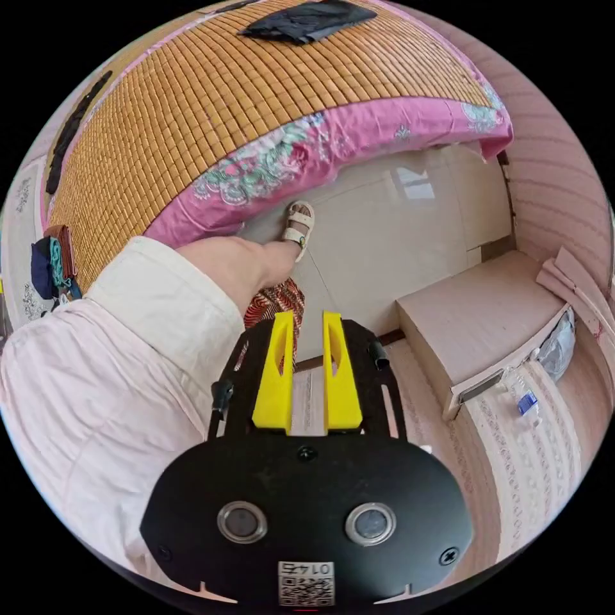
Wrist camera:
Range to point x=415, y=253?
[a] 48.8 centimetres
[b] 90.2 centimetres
[b]
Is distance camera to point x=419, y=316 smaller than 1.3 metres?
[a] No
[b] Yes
[b]
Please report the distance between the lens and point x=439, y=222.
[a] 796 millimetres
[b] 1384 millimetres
[a]
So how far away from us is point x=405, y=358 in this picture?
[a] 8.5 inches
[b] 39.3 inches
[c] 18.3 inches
[b]
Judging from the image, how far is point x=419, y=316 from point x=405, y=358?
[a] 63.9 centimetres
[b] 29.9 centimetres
[b]
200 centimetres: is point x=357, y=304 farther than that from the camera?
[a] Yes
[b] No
[b]
